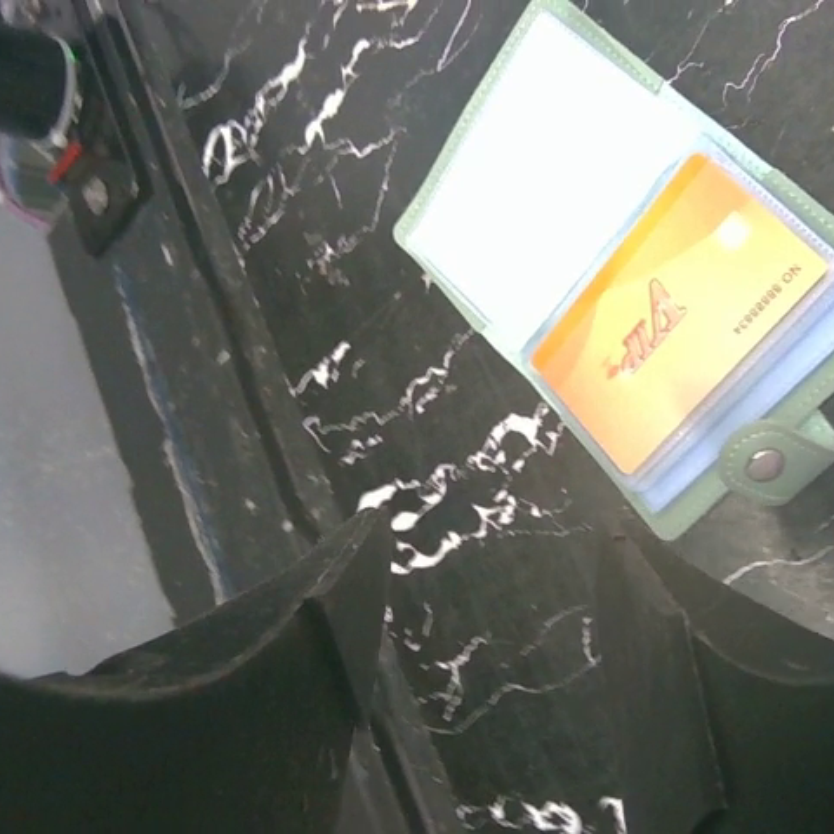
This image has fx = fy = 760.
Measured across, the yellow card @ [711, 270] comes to 5 centimeters.
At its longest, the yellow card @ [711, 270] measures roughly 8 centimeters.
